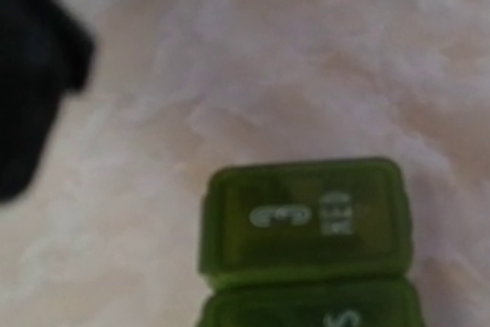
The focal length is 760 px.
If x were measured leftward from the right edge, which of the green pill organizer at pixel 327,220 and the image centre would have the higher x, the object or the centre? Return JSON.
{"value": "the centre"}
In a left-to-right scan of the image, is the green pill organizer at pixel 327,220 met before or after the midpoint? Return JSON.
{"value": "after"}
